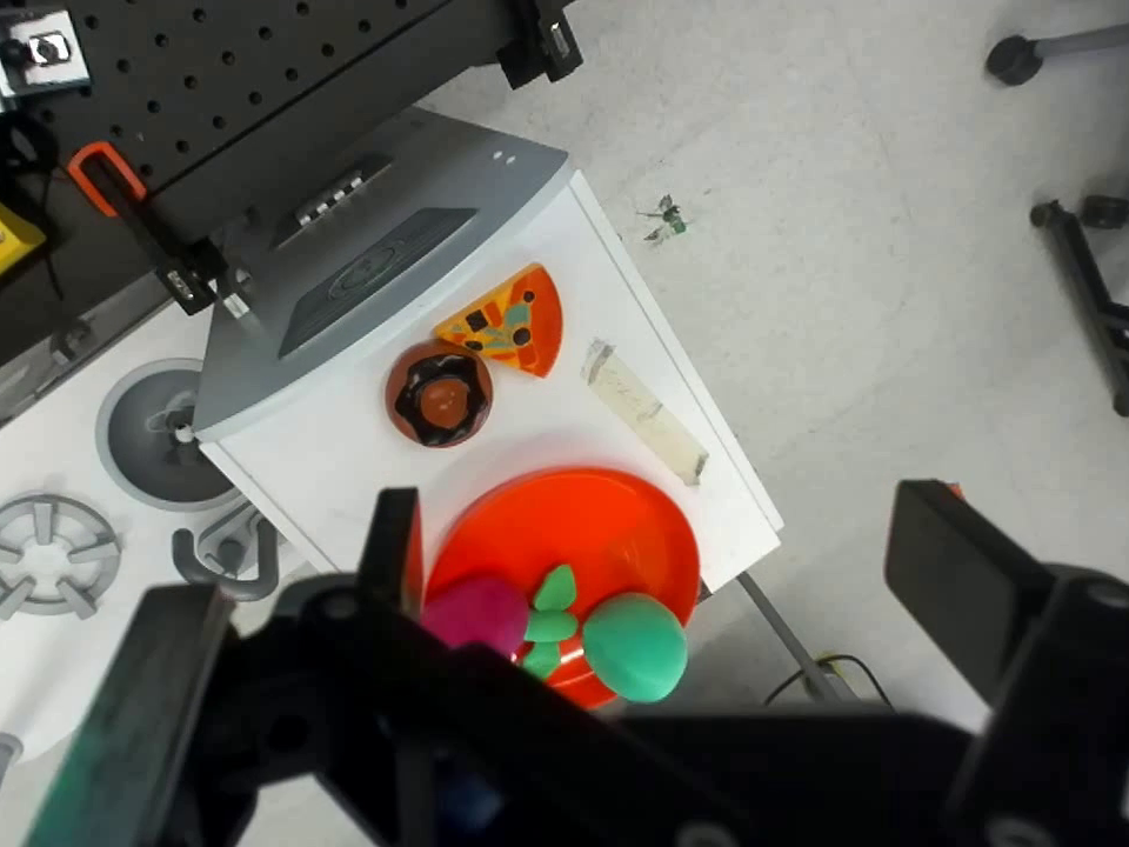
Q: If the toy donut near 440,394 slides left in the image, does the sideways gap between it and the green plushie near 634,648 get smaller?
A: No
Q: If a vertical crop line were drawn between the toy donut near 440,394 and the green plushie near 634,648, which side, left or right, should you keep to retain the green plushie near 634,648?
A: Right
